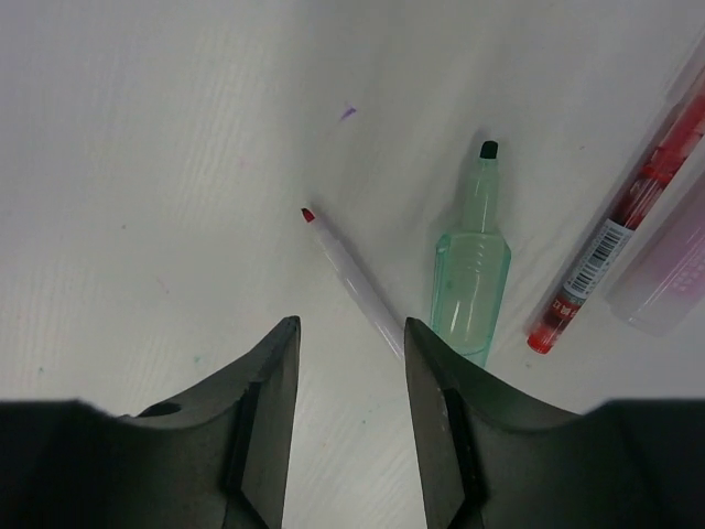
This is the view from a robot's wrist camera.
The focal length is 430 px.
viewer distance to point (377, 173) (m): 0.157
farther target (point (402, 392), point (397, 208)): point (402, 392)
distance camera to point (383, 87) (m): 0.144
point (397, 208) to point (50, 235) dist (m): 0.151
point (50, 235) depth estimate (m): 0.186
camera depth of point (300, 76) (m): 0.146
